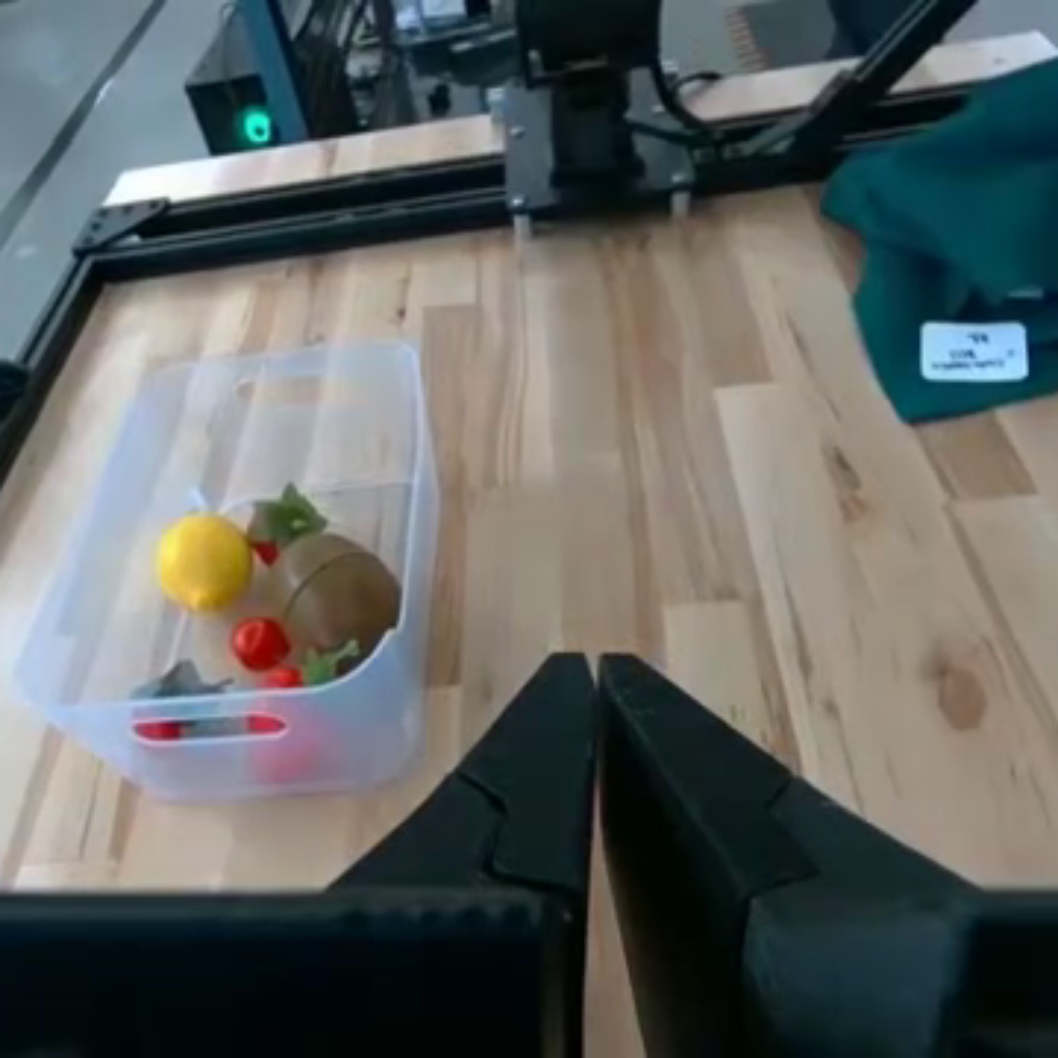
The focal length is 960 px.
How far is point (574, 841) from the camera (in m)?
0.06
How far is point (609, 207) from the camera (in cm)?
64.7
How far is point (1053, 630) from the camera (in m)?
0.39
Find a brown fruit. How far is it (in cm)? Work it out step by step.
Location: (342, 589)
Edges: (281, 588), (401, 601)
Span in the image = √((401 - 281)² + (601 - 588)²) = 121 px
Real span ≈ 5.1 cm
Distance from the camera = focal length · real span / span in the image = 960 · 5.1 / 121 = 40.5 cm
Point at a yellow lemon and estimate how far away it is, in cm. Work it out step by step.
Location: (204, 553)
Edges: (157, 562), (251, 562)
Span in the image = 251 - 157 = 94 px
Real span ≈ 4.0 cm
Distance from the camera = focal length · real span / span in the image = 960 · 4.0 / 94 = 40.9 cm
